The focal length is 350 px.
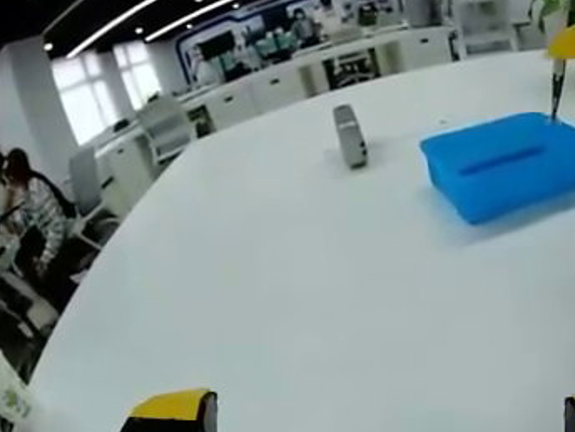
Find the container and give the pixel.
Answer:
(508, 164)

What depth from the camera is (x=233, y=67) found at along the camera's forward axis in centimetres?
524.4

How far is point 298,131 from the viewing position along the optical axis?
78.0cm

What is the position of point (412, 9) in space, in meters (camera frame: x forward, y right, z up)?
(2.837, 1.054, 2.018)

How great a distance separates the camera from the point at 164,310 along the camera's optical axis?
381 mm

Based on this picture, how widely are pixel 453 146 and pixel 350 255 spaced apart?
17.9cm

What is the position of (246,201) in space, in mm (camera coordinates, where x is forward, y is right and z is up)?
(542, -64, 21)

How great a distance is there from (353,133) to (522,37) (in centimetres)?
273.7

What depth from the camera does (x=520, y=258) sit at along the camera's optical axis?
238 mm

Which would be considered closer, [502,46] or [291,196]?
[291,196]

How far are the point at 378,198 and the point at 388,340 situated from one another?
206 mm

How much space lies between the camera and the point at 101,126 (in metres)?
4.91

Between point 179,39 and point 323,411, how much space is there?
6419 mm

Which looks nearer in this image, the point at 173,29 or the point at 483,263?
the point at 483,263

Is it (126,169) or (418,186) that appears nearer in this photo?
(418,186)

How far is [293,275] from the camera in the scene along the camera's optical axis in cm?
34.3

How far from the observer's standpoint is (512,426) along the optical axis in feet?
0.46

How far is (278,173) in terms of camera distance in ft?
1.96
